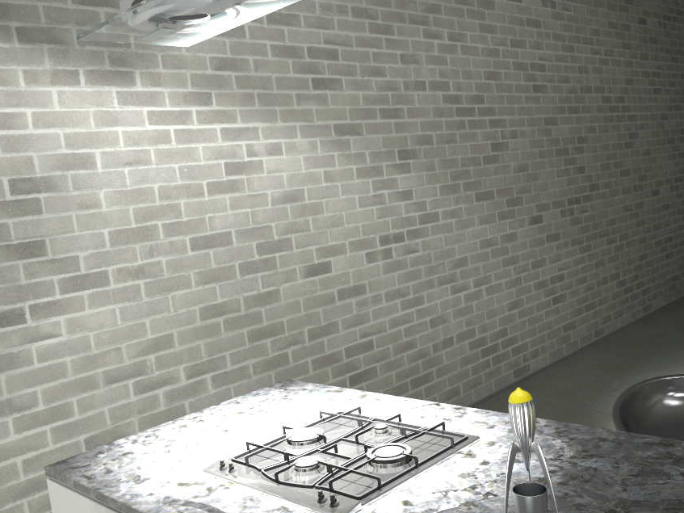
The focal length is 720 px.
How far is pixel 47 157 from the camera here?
3020mm

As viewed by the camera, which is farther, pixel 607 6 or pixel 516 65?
pixel 607 6

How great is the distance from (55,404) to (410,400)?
65.4 inches

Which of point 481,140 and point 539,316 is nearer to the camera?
point 481,140

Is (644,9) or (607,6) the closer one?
(607,6)

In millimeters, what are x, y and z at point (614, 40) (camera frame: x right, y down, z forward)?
(2596, -2056, 6850)

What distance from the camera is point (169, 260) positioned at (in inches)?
135

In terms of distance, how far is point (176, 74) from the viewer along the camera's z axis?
3469mm

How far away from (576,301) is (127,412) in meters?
4.26

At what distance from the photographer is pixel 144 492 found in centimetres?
171

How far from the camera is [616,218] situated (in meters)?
6.82

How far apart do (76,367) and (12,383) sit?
0.88ft

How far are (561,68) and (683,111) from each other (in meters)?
2.77

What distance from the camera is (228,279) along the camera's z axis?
3.66 metres

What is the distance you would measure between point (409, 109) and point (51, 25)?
2.34 m

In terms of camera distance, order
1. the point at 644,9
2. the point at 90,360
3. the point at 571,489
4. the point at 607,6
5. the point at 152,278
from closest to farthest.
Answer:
the point at 571,489 → the point at 90,360 → the point at 152,278 → the point at 607,6 → the point at 644,9

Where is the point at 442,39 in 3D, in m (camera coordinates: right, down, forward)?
(0.70, -1.49, 4.96)

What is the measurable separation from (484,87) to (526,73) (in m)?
0.64

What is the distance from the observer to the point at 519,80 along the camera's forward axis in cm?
565

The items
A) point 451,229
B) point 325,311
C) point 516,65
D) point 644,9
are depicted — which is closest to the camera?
point 325,311

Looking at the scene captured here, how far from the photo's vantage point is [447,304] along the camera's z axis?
4943mm

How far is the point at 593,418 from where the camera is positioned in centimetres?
456

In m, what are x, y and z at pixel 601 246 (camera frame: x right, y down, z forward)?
(2.39, -0.09, 6.59)
